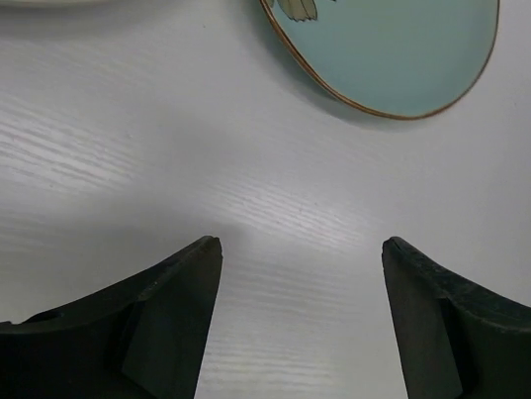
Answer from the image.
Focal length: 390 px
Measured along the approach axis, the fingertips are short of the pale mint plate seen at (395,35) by 166 millimeters.
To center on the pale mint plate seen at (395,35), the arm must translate right.
